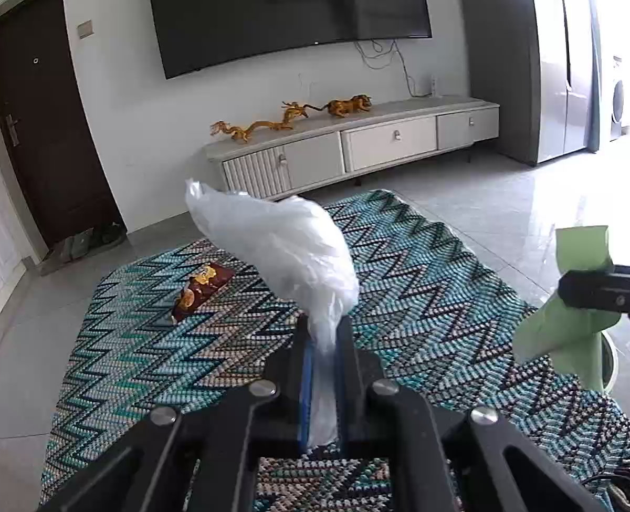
the spot at (257, 171) range from camera:
1.41 meters
the spot at (421, 371) depth (from camera):
0.27 meters
the spot at (558, 210) depth estimate:
1.24 meters
the spot at (512, 172) depth from viewpoint:
1.64 meters
the spot at (492, 249) depth (from camera):
1.11 meters
the spot at (117, 115) depth:
1.27 meters
measured depth of the spot at (375, 135):
1.53 meters
